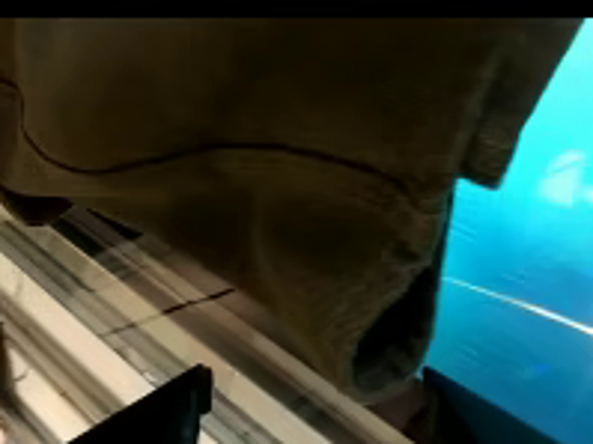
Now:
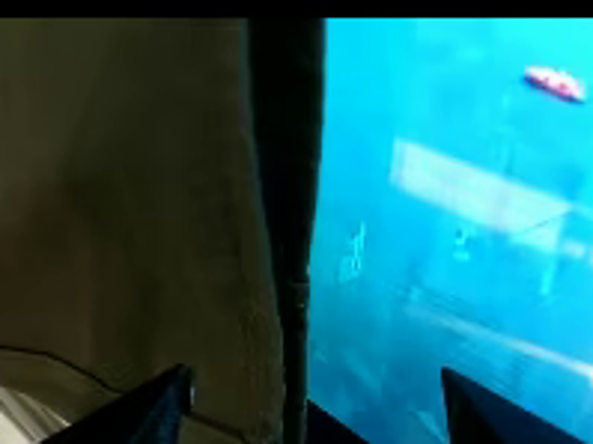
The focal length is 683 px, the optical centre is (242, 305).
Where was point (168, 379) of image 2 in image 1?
on the gripper
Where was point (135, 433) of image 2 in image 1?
on the gripper
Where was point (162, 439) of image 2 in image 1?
on the gripper
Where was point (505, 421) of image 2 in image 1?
on the gripper
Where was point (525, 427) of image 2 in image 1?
on the gripper
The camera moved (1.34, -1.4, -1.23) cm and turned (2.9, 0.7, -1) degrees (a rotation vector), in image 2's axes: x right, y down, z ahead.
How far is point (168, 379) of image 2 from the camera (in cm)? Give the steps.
In image 1: it moves with the camera, so can't triangulate
Depth ≈ 15.7 cm
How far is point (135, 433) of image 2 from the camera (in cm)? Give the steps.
In image 1: it moves with the camera, so can't triangulate
Depth ≈ 12.8 cm
